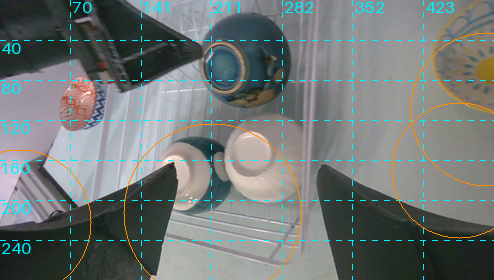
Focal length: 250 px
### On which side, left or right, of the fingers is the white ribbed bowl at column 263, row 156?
Right

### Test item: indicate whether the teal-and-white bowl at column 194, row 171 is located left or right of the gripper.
Left

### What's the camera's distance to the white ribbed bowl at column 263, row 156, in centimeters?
~27.8 centimetres

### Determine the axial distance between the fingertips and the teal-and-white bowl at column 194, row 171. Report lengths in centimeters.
~9.0 centimetres

